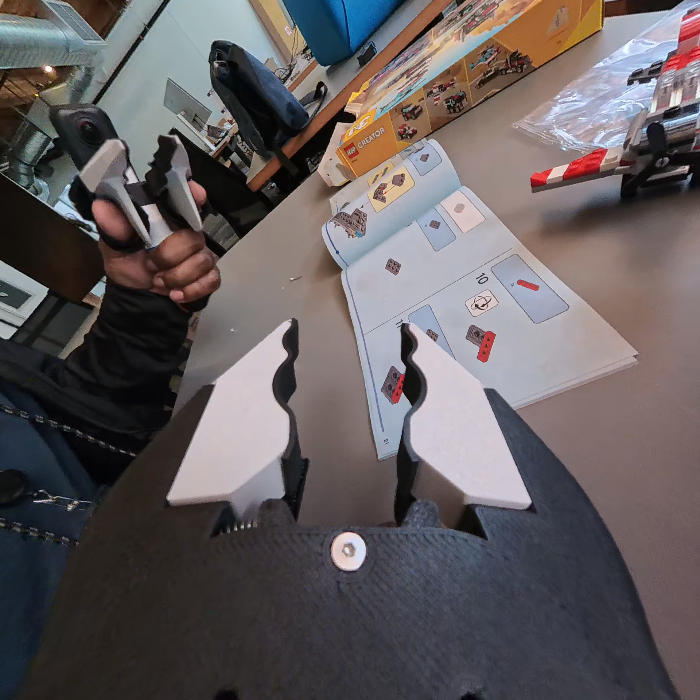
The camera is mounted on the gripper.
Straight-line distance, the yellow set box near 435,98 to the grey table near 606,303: 0.303 metres.
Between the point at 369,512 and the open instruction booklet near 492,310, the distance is 0.133 metres.
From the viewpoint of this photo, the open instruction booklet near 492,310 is 0.174 metres away.
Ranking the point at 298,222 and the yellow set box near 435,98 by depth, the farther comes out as the point at 298,222.
